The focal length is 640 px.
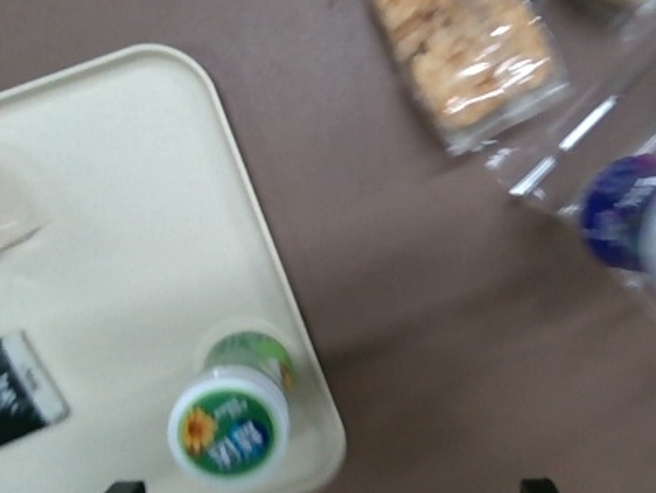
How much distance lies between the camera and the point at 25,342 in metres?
0.373

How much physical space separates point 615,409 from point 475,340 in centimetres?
10.1

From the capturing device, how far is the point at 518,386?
0.376 meters

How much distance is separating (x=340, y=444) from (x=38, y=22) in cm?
28.6

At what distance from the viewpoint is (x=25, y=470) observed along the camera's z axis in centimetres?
38.5

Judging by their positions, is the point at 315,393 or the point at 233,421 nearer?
the point at 233,421

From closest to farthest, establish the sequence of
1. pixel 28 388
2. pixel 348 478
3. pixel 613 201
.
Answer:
pixel 613 201, pixel 28 388, pixel 348 478

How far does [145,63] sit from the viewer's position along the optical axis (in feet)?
1.140

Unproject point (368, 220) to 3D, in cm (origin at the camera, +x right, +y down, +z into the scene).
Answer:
(2.4, -1.5, 36.3)

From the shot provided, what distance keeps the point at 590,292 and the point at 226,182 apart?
22.1 centimetres

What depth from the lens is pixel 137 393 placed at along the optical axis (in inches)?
14.84

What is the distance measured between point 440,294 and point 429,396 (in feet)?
0.208

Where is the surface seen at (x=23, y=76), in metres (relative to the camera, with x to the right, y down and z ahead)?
(-0.161, -0.090, 0.354)

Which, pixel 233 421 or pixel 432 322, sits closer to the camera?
pixel 233 421

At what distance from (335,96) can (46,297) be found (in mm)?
197

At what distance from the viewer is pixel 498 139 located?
0.354m

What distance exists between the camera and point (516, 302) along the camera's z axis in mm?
368

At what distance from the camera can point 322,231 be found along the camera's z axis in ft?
1.194

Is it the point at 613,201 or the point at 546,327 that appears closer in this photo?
the point at 613,201

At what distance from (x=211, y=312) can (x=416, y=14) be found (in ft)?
0.642

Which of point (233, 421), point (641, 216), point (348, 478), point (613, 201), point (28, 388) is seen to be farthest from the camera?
point (348, 478)

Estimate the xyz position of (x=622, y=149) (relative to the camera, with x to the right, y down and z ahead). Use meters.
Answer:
(0.169, -0.056, 0.353)

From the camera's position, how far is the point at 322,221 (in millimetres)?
363
